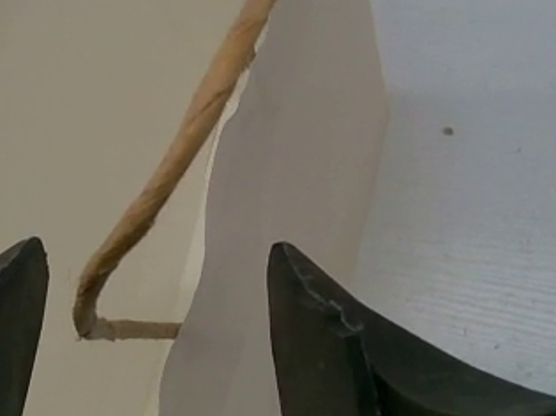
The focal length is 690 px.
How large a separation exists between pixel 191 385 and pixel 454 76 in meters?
0.348

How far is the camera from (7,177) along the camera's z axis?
28.8 cm

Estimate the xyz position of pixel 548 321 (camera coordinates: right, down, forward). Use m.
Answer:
(0.158, 0.067, 0.434)

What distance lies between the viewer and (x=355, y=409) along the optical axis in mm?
85

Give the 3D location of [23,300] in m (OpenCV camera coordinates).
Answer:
(-0.048, 0.018, 0.127)

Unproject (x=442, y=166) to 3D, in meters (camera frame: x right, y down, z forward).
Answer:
(0.106, -0.028, 0.469)

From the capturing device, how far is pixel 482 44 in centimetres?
47.8

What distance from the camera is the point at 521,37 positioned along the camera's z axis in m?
0.473

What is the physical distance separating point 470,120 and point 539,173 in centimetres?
5.4

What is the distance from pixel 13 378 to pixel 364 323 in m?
0.063

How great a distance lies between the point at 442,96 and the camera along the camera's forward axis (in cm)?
47.8

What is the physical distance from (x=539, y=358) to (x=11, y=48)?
1.125ft

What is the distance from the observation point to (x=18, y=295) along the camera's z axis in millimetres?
122

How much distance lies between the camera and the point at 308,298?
11.4cm

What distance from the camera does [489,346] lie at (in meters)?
0.439

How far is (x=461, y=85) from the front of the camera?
0.477 meters

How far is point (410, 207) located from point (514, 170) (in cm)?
6.7
